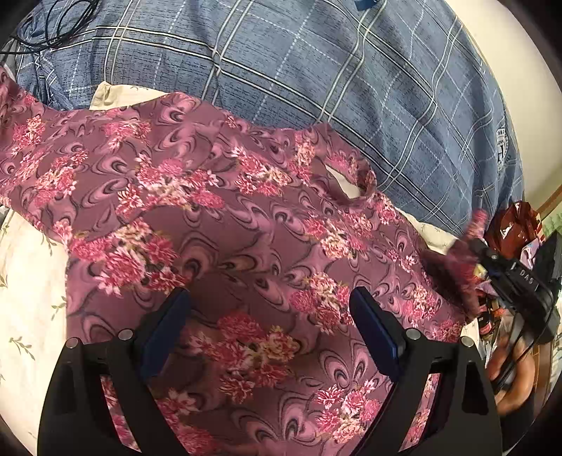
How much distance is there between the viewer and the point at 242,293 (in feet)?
0.36

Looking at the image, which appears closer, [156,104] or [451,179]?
[156,104]

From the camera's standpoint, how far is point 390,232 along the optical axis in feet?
0.79

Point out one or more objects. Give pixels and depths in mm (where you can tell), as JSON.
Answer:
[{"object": "blue plaid blanket", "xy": [316, 70], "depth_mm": 170}, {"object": "dark red bag", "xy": [513, 224]}, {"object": "cream floral sheet", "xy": [27, 280]}]

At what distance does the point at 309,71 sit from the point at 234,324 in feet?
0.73

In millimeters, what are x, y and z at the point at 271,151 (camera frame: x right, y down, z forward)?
(-1, -70, 181)

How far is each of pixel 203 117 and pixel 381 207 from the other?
226 mm

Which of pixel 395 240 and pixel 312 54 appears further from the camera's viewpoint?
pixel 395 240

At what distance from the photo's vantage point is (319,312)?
127mm

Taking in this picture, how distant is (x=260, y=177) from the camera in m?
0.16

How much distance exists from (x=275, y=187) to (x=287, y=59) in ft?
0.43

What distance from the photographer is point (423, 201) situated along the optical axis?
29.3cm

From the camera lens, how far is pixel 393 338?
6.5 centimetres

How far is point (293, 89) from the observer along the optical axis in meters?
0.18

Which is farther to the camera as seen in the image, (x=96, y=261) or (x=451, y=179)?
(x=451, y=179)

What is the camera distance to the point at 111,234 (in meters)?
0.09

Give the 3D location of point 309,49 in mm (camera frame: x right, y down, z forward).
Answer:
(36, -179, 154)

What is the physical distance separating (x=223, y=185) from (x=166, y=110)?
8.9 centimetres
